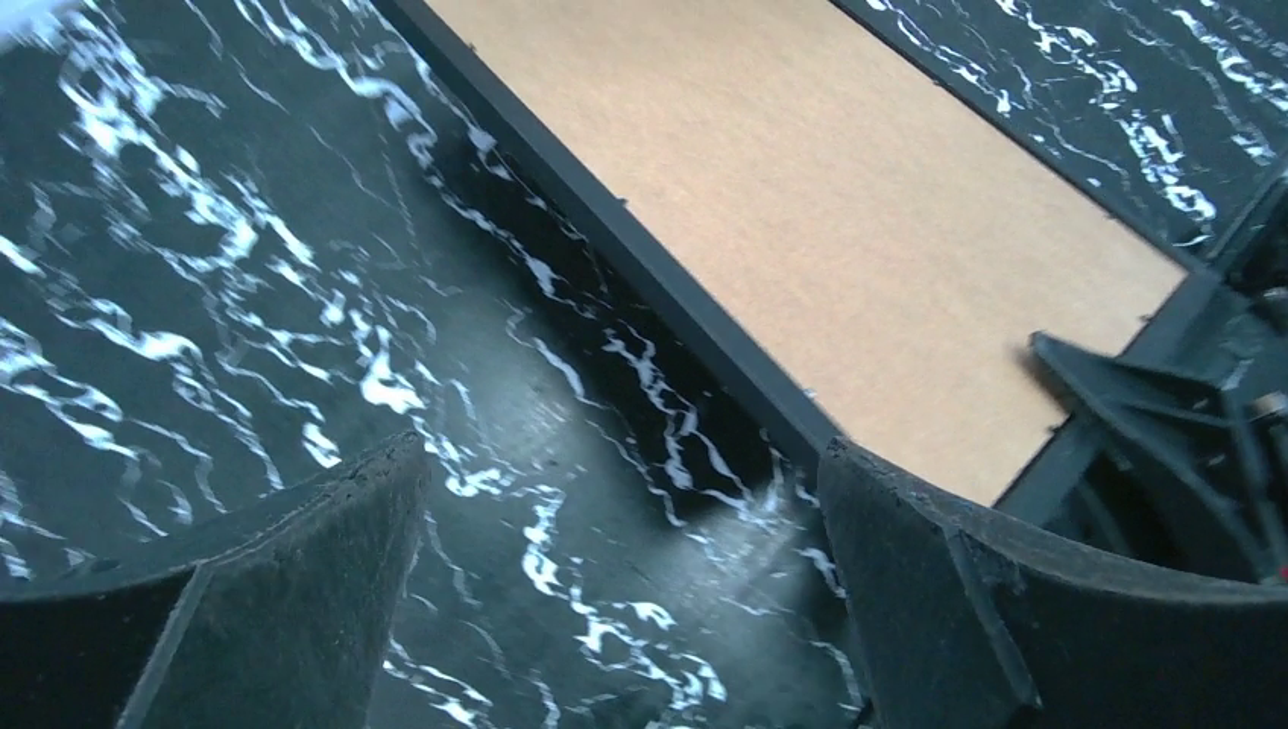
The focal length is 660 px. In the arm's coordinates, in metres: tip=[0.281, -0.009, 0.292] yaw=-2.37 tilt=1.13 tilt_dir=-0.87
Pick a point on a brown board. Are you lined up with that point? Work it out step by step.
Brown board: pixel (887, 242)
Where the gripper would land, going straight down: (557, 503)
Error right in the picture ≈ 0.150 m
Error up in the picture ≈ 0.120 m
Picture right, in the arm's axes = (cos(yaw), sin(yaw)) = (cos(-2.37), sin(-2.37)) = (-0.717, -0.697)
Picture up, in the arm's axes = (-sin(yaw), cos(yaw)) = (0.697, -0.717)
Move = error right · picture right + error up · picture up = 0.150 · (-0.717, -0.697) + 0.120 · (0.697, -0.717) = (-0.024, -0.191) m
Goal = tip + move = (0.281, -0.009) + (-0.024, -0.191) = (0.257, -0.200) m
Distance to move = √((-0.024)² + (-0.191)²) = 0.193 m
Lined up (within 0.02 m)? 0.193 ≥ 0.02, so no
